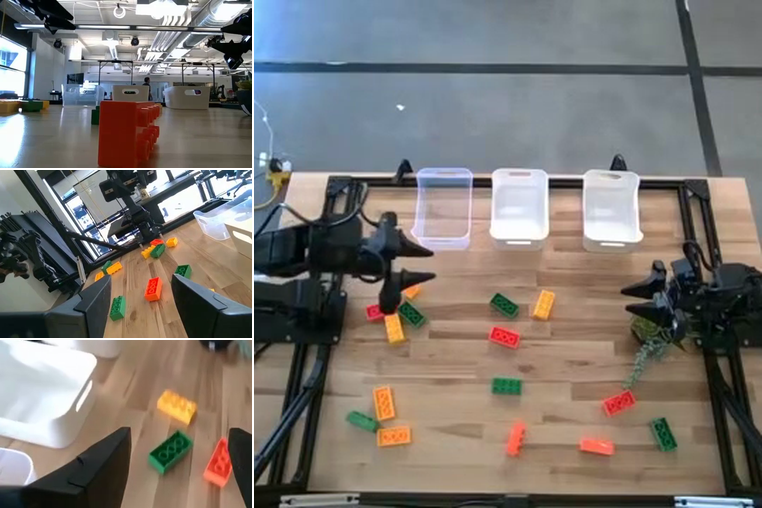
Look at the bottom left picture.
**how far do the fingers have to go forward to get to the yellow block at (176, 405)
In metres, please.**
0.289 metres

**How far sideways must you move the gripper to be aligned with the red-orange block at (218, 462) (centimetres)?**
7.0 centimetres right

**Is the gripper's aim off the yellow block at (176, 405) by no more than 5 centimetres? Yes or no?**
no

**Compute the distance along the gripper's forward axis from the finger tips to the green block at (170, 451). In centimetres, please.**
21.3 centimetres

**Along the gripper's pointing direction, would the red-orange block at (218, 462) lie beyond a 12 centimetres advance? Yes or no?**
yes

